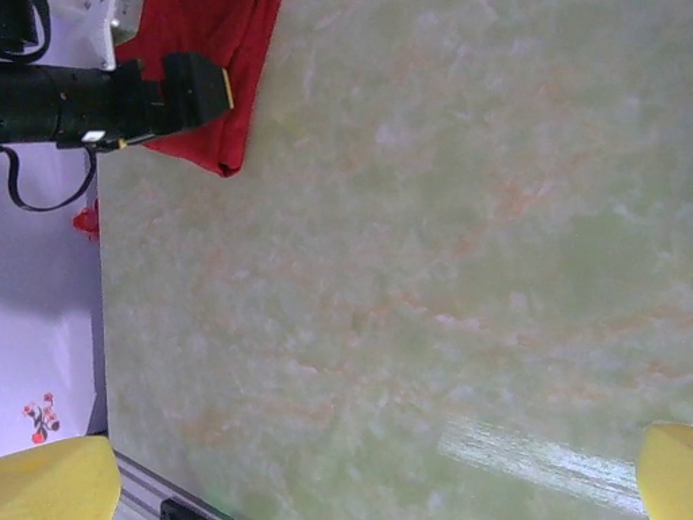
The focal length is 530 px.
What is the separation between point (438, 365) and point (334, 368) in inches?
4.17

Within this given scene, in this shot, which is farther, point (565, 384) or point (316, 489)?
point (316, 489)

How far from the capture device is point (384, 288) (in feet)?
1.383

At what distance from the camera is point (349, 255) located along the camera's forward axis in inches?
17.40

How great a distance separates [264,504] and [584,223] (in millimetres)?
420

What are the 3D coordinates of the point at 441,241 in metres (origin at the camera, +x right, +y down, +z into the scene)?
(0.070, -0.014, 0.385)

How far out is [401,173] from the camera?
1.318 feet

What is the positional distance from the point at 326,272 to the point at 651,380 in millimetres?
260

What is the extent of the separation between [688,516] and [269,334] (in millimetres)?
456

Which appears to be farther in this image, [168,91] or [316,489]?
[316,489]

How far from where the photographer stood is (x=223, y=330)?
1.842 feet

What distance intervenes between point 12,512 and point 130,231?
64.4 cm

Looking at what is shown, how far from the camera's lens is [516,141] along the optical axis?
13.44 inches

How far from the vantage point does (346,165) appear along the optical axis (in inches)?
17.17

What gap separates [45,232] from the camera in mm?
738

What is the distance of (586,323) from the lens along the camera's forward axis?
32.2 cm

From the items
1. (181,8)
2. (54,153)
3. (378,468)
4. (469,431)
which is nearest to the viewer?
(469,431)

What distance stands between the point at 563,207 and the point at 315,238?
216 mm

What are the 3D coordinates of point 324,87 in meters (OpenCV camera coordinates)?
(-0.018, -0.147, 0.444)

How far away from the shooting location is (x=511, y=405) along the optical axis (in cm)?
36.0

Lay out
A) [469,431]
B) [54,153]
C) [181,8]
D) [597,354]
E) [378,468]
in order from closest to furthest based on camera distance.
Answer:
1. [597,354]
2. [469,431]
3. [378,468]
4. [181,8]
5. [54,153]

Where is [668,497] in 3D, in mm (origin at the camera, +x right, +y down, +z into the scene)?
(52, 39, 83)

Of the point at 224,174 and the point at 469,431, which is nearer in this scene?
the point at 469,431
